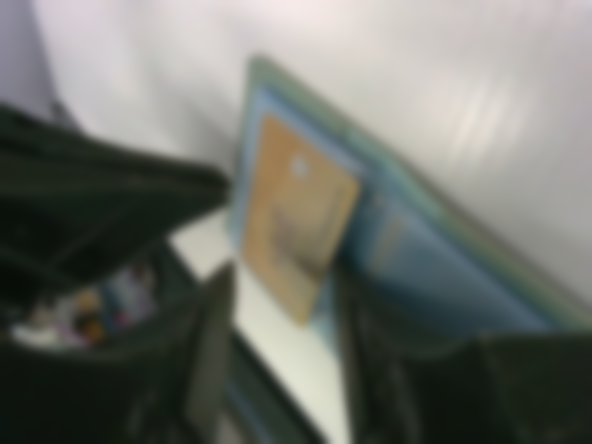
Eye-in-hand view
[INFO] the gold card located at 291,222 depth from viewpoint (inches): 6
